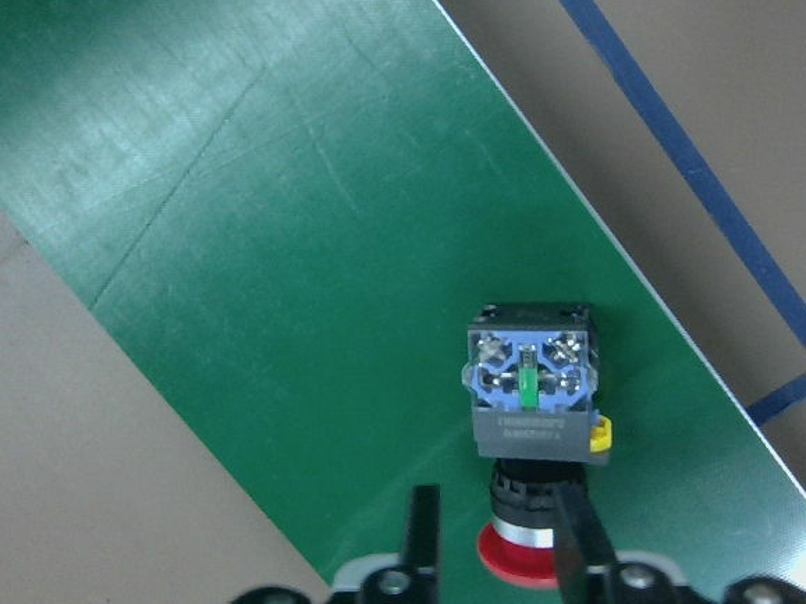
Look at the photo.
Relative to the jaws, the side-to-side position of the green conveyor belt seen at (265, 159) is 6.8 cm to the left.
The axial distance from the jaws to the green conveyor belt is 4.9 cm.
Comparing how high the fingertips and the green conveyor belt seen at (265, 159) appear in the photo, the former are lower.
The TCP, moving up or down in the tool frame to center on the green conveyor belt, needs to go 9.4 cm up.
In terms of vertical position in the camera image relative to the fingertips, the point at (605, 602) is further down.
